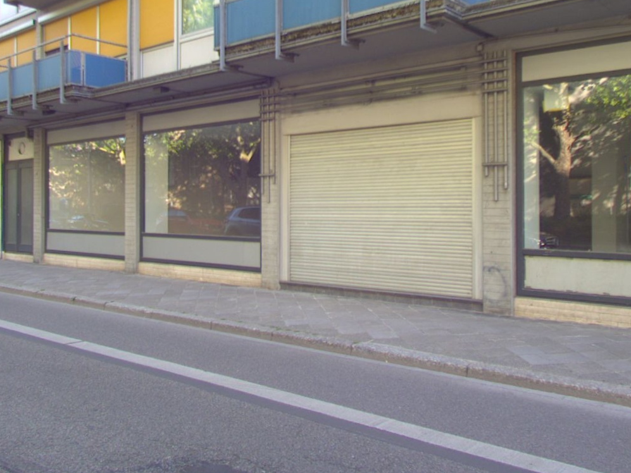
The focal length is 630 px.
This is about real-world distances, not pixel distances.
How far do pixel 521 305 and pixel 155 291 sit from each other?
5987 mm

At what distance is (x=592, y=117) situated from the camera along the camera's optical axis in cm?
1261

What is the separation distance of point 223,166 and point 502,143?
1345 cm

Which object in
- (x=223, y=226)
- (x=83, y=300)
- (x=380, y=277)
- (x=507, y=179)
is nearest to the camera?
(x=507, y=179)

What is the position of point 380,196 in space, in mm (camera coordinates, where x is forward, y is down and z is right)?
(9605, -595, 967)

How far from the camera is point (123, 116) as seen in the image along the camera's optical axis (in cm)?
1344

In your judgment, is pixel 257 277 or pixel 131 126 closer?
pixel 257 277

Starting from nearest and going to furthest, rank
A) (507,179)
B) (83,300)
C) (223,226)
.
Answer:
(507,179) → (83,300) → (223,226)

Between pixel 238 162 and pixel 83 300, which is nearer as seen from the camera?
pixel 83 300

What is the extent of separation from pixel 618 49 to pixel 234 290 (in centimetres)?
674

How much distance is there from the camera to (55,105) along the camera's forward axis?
507 inches

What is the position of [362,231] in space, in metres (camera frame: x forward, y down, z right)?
(9.85, -0.07, 0.72)

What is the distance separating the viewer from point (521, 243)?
27.5ft

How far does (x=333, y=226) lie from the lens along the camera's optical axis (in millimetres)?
10128

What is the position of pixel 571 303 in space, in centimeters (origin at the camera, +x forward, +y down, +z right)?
(799, 78, 309)

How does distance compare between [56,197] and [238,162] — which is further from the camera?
[238,162]

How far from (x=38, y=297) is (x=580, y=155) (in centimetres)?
1417

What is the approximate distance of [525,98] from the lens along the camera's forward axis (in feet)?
27.1

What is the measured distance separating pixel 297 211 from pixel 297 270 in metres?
0.96

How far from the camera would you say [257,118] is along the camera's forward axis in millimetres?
11085

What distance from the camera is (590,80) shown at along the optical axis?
793 centimetres

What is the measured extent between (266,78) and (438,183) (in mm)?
3604

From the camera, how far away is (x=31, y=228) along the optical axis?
52.1 feet
